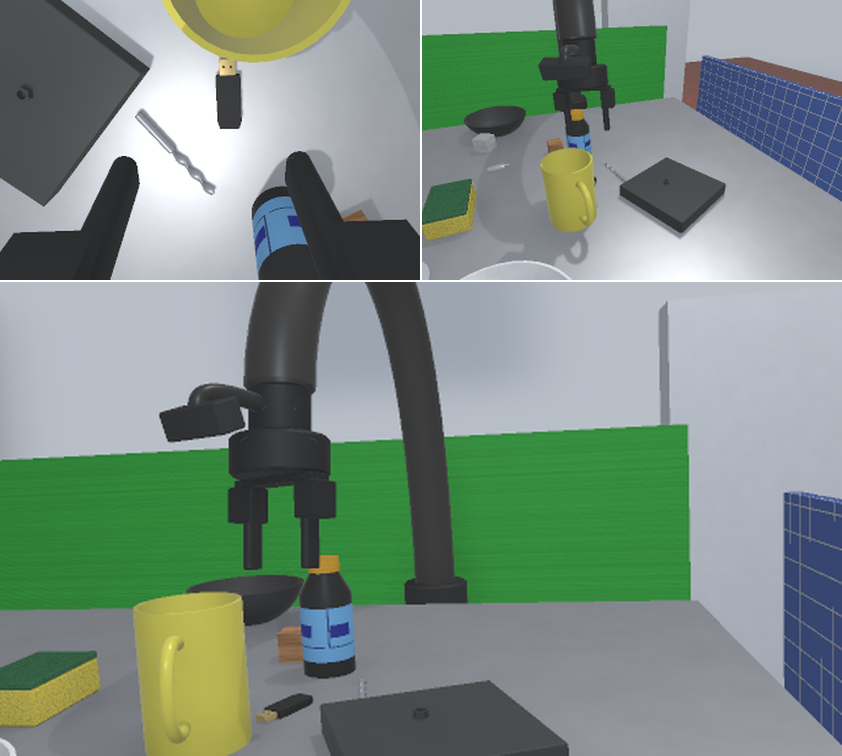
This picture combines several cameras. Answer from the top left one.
the bottle ahead of fingertips along the approach axis (centimeters) = 3.0
tool-frame up/down offset to the box seen at (5,53) (centimeters; count up as positive) = 1.7
the bottle vertical displacement from end effector boresight, wrist camera (centimeters; count up as positive) = -8.6
the box seen at (5,53) horizontal side vs hand = left
the bottle horizontal side vs hand = right
end effector lateral offset to the plug seen at (228,94) (centimeters; positive means right) = 1.4
